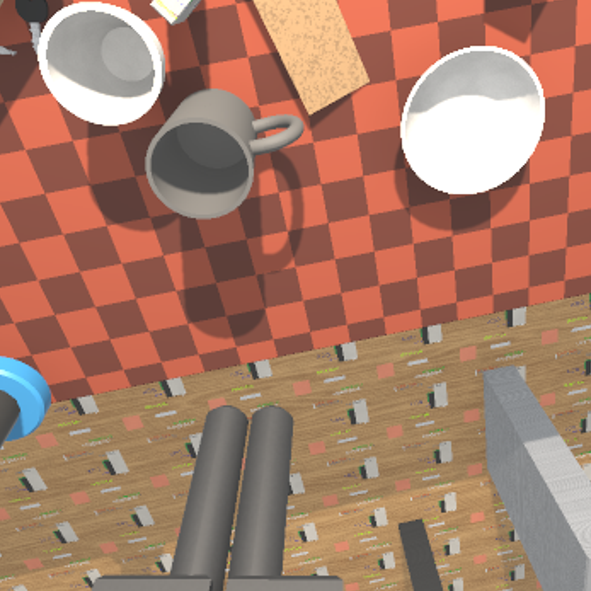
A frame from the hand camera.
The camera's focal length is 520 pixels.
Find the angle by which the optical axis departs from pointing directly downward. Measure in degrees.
31
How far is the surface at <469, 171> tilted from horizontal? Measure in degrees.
48
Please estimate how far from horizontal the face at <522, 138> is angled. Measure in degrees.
57
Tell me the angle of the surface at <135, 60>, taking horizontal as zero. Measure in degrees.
0
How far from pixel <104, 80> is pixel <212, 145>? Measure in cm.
9
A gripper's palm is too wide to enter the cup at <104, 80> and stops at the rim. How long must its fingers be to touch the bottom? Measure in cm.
7
